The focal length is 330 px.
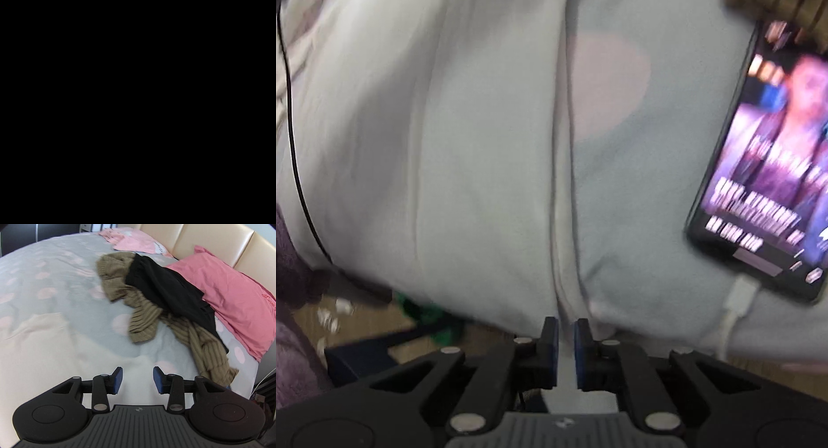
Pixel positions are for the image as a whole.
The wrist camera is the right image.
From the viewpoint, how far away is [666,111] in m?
0.15

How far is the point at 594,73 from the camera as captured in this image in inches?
6.45

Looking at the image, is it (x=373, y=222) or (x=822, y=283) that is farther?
(x=373, y=222)

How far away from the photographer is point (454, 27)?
218 mm

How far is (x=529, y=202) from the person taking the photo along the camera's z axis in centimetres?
16.9

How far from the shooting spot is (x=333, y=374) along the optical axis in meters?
0.31

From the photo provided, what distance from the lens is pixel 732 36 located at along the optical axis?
0.13m

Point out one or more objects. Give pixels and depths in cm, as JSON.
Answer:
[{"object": "lit phone", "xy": [789, 162], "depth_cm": 11.4}]

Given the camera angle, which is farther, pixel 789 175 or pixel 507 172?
pixel 507 172

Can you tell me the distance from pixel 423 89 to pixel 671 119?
176 millimetres

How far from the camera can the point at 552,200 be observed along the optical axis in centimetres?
16.5

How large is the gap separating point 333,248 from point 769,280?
0.33 metres

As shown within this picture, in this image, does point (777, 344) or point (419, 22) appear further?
point (419, 22)

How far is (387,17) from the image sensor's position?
0.28 m

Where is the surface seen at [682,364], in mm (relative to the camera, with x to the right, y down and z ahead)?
(34, 36, 76)

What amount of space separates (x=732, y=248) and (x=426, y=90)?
22.0 centimetres

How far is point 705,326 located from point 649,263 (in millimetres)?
40

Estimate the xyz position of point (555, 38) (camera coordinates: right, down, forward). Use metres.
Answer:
(0.001, -0.112, 0.176)
